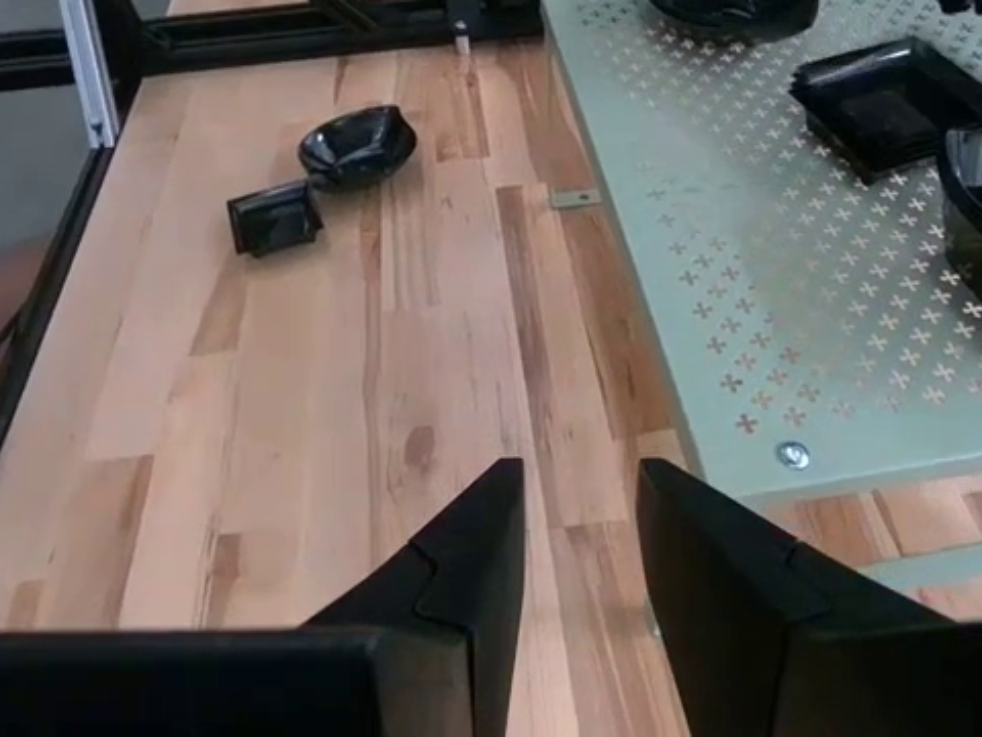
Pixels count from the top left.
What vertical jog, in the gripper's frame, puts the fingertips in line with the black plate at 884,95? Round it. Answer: up by 3 in
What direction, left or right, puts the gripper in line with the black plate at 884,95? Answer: right
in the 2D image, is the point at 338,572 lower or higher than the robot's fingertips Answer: lower
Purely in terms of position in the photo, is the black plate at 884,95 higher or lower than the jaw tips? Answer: higher
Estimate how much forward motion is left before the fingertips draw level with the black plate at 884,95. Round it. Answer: approximately 8 in
